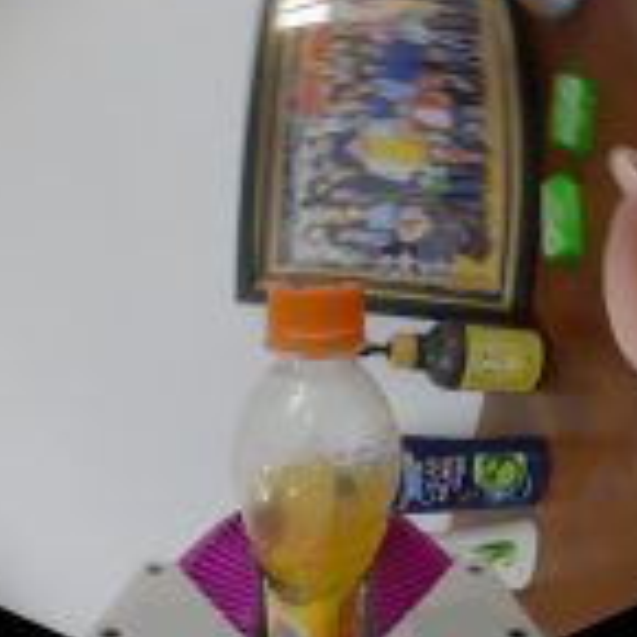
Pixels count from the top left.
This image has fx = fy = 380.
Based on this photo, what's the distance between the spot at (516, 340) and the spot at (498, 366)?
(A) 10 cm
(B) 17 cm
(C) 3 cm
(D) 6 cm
C
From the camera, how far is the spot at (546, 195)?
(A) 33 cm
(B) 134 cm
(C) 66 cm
A
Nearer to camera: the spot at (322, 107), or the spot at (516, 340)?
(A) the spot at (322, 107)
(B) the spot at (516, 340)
B
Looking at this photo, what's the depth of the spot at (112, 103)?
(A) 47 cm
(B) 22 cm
A
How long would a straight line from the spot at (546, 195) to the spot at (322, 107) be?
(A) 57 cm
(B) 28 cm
B
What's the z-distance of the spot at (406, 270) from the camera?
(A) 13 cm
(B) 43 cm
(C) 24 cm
B
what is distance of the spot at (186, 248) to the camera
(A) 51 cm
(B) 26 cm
A
